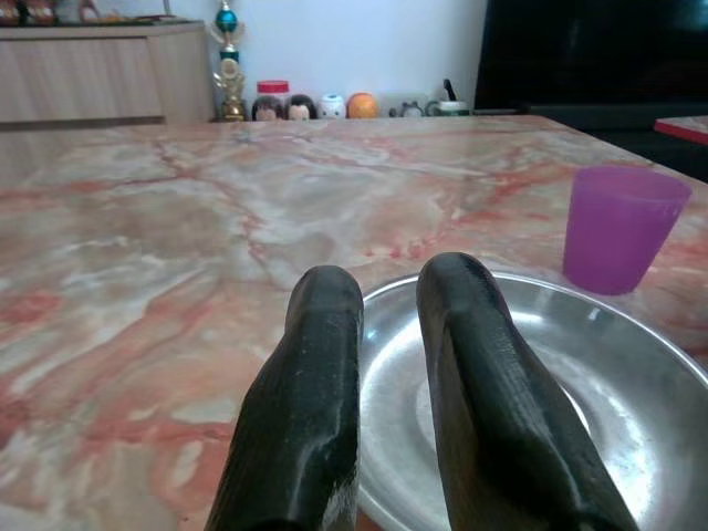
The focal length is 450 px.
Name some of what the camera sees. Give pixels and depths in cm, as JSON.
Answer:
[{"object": "cup", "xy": [622, 227], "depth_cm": 30.4}, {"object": "plate", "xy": [597, 376], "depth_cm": 25.5}]

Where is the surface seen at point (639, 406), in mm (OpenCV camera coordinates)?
(148, 74, 235)

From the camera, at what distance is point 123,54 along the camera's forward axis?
88.9 cm

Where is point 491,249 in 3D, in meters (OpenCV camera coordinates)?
(0.121, -0.015, 0.408)

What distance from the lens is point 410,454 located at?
0.712ft

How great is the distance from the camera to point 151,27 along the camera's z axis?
88.4 cm

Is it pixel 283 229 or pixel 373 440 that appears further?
pixel 283 229

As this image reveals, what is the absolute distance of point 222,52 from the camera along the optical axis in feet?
4.600

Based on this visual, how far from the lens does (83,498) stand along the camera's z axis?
20.1 cm

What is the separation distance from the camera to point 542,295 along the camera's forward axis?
0.288 m

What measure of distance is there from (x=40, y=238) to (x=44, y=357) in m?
0.206

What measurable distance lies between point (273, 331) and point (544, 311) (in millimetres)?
178

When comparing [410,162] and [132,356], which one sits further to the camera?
[410,162]

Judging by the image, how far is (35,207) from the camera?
1.664 ft

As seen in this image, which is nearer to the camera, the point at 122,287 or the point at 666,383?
the point at 666,383

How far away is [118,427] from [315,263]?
196mm

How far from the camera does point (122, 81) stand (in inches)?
36.00

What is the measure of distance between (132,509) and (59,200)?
45.3cm
